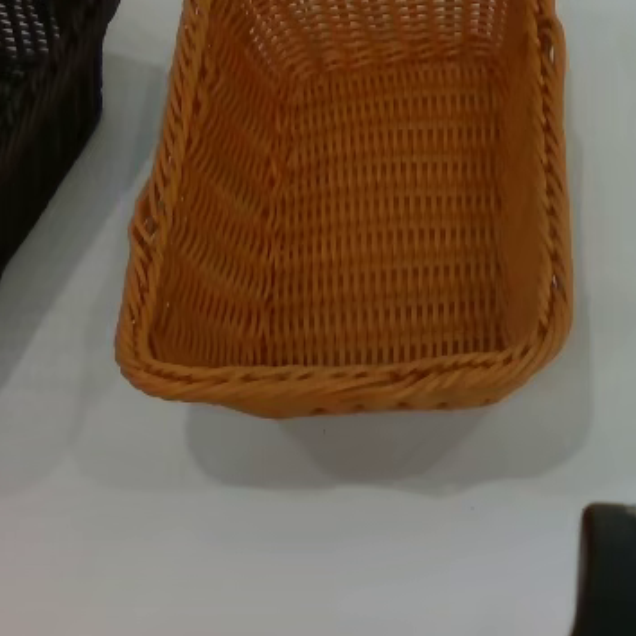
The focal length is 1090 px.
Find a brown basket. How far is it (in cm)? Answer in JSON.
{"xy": [353, 157], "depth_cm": 60.0}
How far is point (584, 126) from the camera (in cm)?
59.6
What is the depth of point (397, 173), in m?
0.590
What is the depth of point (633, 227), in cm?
55.8
